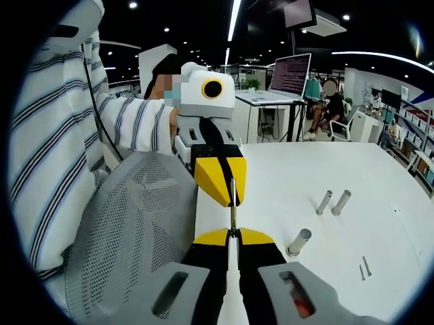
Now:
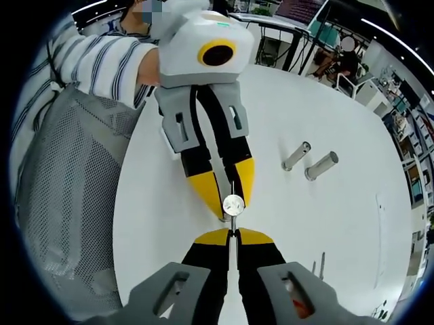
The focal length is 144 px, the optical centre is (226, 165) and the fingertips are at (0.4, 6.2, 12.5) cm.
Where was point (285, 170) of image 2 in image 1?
[319, 215]
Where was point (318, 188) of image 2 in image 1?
[344, 220]
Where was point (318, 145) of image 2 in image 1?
[336, 188]
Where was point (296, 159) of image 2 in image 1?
[324, 204]
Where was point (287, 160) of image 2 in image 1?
[318, 207]
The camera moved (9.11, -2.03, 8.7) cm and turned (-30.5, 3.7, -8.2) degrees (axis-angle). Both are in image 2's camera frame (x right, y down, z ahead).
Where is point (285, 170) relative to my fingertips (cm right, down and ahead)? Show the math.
Same point in image 1: (319, 215)
Lens distortion: too large to triangulate
Depth ≈ 21.2 cm
Right of the camera ≈ 9.4 cm
Down from the camera ≈ 0.8 cm
From the fingertips = (right, down, depth) − fingertips = (9.4, 0.8, 21.2) − (0.4, 6.2, 12.5) = (9.0, -5.4, 8.7) cm
Is that point where the fingertips would close? no
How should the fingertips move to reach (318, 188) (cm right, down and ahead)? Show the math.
Same point in image 1: (344, 220)
Lens distortion: too large to triangulate
Depth ≈ 20.3 cm
Right of the camera ≈ 15.4 cm
Down from the camera ≈ 3.9 cm
From the fingertips = (right, down, depth) − fingertips = (15.4, 3.9, 20.3) − (0.4, 6.2, 12.5) = (15.0, -2.3, 7.8) cm
Is that point where the fingertips would close? no
